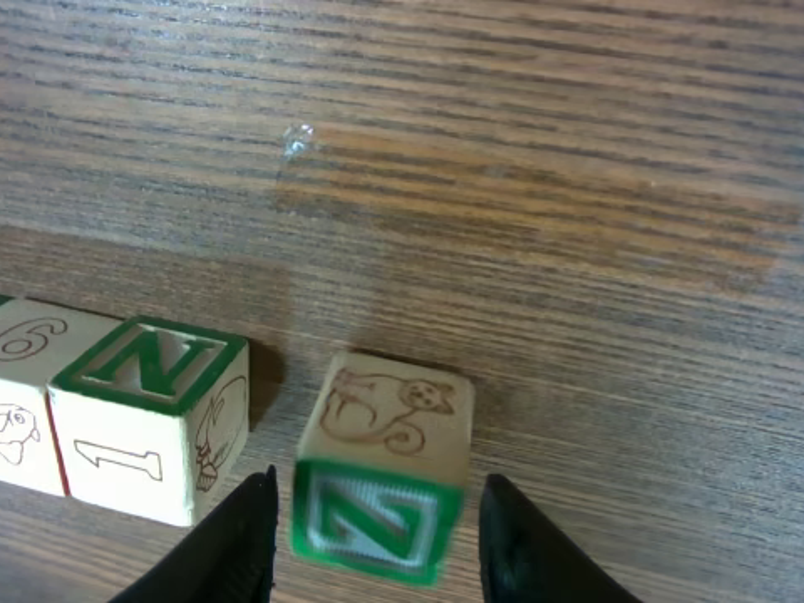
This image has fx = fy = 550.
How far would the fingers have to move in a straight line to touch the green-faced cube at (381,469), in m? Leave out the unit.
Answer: 0.006
